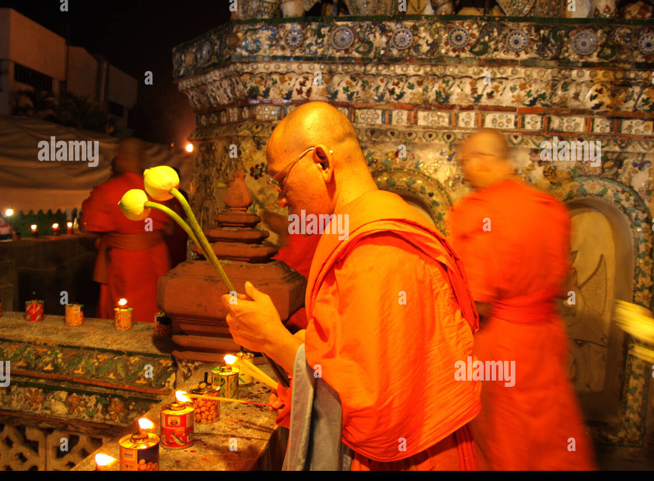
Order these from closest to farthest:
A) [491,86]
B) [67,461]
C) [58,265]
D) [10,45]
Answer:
[67,461], [491,86], [58,265], [10,45]

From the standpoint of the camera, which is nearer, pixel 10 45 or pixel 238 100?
pixel 238 100

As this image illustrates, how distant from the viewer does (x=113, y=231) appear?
4.39m

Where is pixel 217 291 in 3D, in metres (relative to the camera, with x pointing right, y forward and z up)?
(-0.49, 2.18, -0.23)

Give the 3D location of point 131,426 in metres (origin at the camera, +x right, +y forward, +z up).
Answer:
(-0.73, 1.77, -0.69)

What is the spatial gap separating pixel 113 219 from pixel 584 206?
164 inches

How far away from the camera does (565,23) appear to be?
4000 millimetres

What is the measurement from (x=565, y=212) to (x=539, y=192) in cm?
18

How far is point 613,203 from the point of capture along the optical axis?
404 centimetres

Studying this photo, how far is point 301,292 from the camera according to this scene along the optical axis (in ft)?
7.81

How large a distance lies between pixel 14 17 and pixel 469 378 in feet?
49.9

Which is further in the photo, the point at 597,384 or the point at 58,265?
the point at 58,265

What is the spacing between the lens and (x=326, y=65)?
4.20 meters

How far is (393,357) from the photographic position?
1.11 meters

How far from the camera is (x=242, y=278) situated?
2.26m

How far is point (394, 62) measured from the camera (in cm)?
411

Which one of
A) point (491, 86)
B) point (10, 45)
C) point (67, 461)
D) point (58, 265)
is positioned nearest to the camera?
point (67, 461)

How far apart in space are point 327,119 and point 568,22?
3544 mm

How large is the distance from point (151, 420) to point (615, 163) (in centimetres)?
400

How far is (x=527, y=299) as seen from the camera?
257cm

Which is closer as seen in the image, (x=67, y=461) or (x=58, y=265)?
(x=67, y=461)

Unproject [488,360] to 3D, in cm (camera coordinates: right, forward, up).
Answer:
(86, 259, -64)

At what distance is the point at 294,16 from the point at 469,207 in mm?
2606
